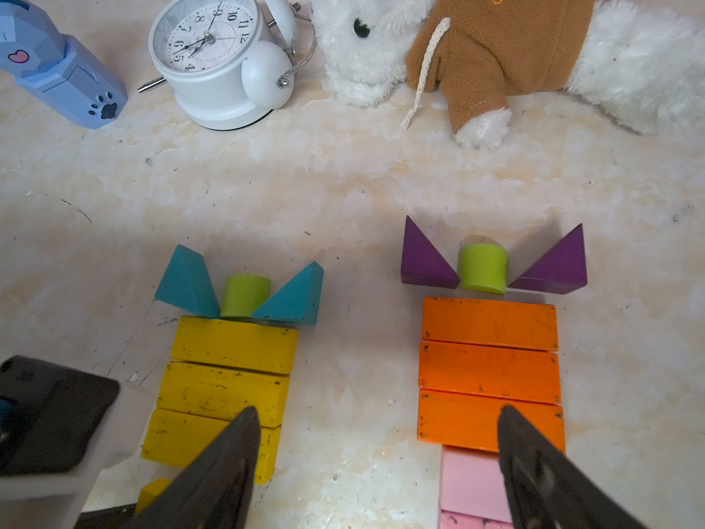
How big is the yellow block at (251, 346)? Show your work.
Real span ≈ 9.3 cm
Edges: (176, 336), (295, 352)
Span in the image = √((295 − 176)² + (352 − 336)²) = 120 px
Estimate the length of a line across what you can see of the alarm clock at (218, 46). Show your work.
Real span ≈ 13.9 cm
Edges: (158, 14), (292, 86)
Span in the image = √((292 − 158)² + (86 − 14)²) = 152 px
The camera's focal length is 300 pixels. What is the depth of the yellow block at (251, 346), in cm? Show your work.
Depth = focal length × real span / span in the image = 300 × 9.3 / 120 = 23.2 cm
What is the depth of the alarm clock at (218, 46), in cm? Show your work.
Depth = focal length × real span / span in the image = 300 × 13.9 / 152 = 27.4 cm
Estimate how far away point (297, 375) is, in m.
0.225
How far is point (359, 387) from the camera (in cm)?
21.8
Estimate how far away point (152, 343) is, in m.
0.243
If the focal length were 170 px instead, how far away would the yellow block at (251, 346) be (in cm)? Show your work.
Depth = focal length × real span / span in the image = 170 × 9.3 / 120 = 13.2 cm
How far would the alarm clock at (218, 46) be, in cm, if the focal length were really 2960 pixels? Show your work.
Depth = focal length × real span / span in the image = 2960 × 13.9 / 152 = 270.7 cm
